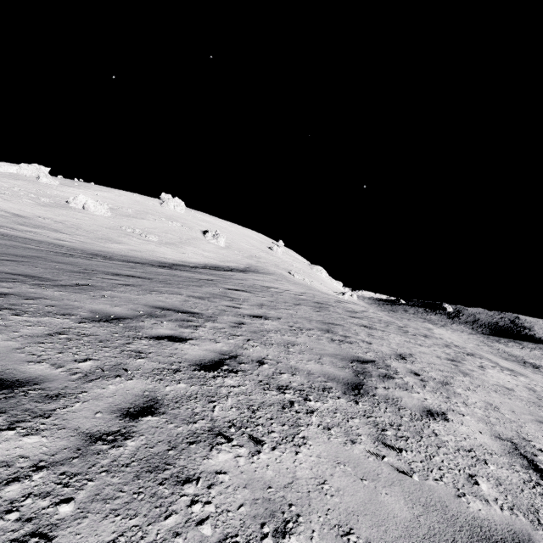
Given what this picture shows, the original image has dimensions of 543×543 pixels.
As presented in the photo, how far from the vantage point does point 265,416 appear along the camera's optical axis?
109 inches

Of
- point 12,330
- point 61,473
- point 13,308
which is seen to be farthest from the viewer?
point 13,308

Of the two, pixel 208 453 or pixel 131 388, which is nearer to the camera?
pixel 208 453

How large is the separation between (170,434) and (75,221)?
49.4 m

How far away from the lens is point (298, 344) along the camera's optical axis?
233 inches

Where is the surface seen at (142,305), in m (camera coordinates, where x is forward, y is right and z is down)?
(5.91, -2.80, 0.75)

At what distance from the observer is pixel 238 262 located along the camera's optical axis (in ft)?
175

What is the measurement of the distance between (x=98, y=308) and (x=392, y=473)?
16.6ft

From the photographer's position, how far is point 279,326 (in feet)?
23.9

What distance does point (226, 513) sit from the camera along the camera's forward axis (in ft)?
5.34

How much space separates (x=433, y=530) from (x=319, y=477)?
814mm

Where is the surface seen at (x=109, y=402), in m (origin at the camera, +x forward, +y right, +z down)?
(2.37, -1.42, 1.14)

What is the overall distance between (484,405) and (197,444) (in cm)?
575

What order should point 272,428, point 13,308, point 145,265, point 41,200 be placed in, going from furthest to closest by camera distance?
point 41,200, point 145,265, point 13,308, point 272,428

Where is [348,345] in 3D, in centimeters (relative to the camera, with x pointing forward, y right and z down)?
(698, 198, 191)

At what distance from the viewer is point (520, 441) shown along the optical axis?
3943 millimetres

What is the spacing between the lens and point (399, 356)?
24.3 ft

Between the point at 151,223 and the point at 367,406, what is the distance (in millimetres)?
61457

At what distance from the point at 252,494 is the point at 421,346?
10.8 meters

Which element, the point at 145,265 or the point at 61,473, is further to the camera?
the point at 145,265

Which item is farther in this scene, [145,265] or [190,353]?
[145,265]

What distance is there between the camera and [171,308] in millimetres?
6320

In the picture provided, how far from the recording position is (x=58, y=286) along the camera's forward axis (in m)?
6.18
